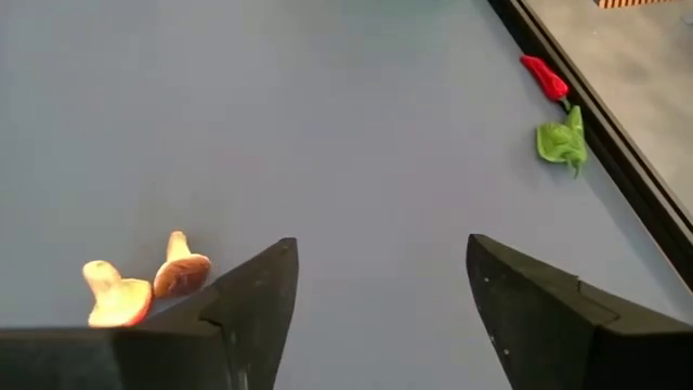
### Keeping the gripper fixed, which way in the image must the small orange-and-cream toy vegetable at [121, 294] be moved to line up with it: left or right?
Right.

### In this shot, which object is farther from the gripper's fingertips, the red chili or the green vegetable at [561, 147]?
The red chili.

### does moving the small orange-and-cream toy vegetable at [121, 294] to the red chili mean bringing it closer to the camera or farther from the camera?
Farther.

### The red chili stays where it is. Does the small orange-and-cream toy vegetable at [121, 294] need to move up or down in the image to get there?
Up.

